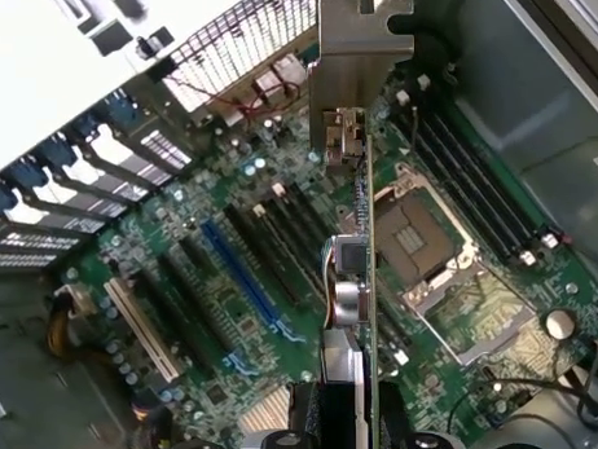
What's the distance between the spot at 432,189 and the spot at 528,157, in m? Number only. 0.071
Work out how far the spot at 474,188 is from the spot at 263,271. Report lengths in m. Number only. 0.170
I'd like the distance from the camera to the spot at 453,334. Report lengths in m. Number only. 0.373
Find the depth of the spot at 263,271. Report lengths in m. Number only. 0.384
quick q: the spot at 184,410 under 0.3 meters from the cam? no
